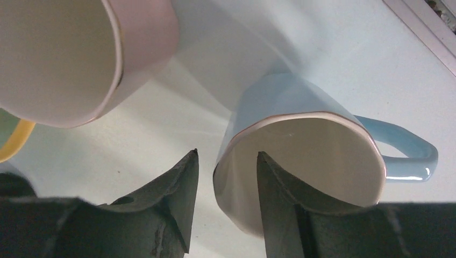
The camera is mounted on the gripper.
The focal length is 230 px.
Query: Looking at a transparency of this image from its reverse side, is the mug @ (341, 166) to the left or right?
Result: Left
Query: If I exchange the positions of the yellow cup @ (10, 140) and the mug @ (341, 166), which way does the mug @ (341, 166) travel in this photo, left or right?
Result: Left
Query: If you swept your gaze across the photo from one side edge to the other, which edge, right or left, should you start from to reach the yellow cup @ (10, 140) as late as possible?
Result: Right
